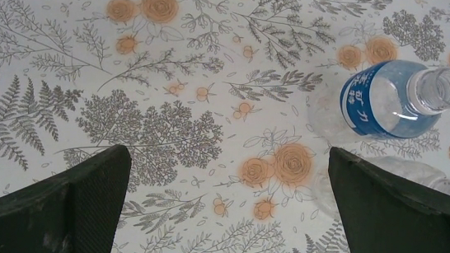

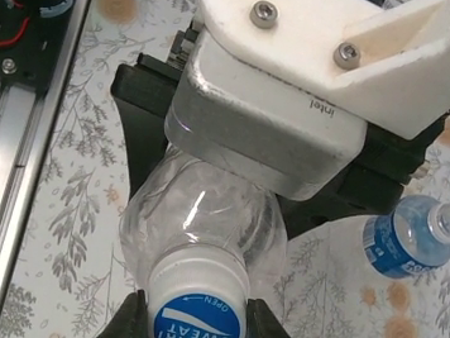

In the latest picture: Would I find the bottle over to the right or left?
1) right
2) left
1
